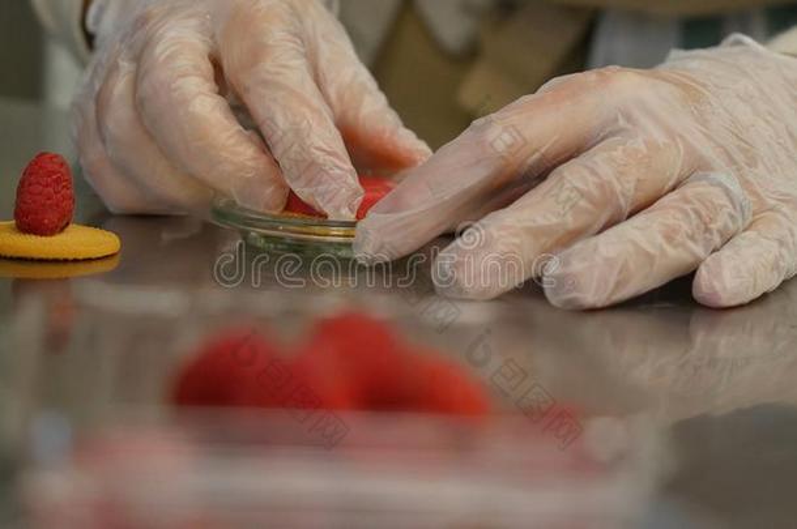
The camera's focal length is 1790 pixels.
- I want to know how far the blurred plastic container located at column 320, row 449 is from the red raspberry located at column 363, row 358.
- 6.3 cm
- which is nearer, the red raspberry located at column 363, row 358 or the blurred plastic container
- The blurred plastic container
